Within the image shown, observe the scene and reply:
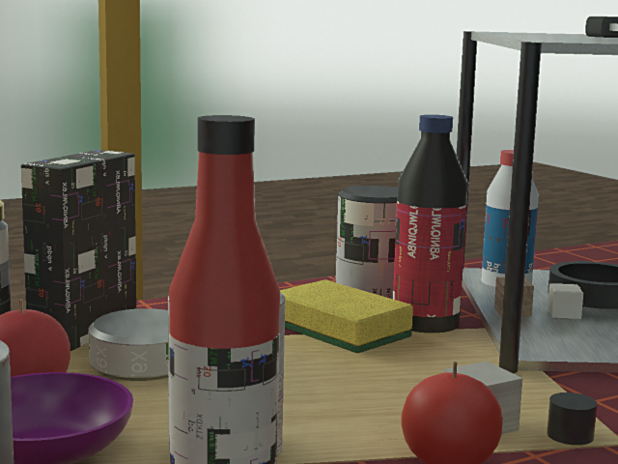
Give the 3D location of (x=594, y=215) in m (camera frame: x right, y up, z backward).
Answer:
(1.453, 0.086, -5.218)

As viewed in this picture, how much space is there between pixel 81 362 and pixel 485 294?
41.4cm

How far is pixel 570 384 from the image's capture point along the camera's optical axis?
2.676 ft

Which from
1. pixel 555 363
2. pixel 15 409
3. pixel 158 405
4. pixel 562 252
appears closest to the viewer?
pixel 15 409

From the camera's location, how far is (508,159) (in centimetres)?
103.8

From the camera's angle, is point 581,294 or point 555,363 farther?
point 581,294

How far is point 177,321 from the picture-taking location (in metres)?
0.540

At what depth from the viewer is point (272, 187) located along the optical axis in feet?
18.943

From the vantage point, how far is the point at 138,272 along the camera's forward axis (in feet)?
8.986

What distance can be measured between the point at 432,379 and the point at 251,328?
0.167 m

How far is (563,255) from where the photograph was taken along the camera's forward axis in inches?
48.82

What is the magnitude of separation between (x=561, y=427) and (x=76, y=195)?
0.422 metres

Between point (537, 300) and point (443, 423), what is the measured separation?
41.4cm

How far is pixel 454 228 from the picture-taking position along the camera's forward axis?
91.5cm

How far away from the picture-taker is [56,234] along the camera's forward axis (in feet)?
2.730

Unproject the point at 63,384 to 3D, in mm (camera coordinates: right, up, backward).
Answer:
(-171, -106, -715)

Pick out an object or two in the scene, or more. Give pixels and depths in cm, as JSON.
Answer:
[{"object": "box", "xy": [79, 238], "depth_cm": 85.0}, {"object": "cylinder", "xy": [572, 419], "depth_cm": 69.5}]

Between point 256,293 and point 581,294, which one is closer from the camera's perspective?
point 256,293
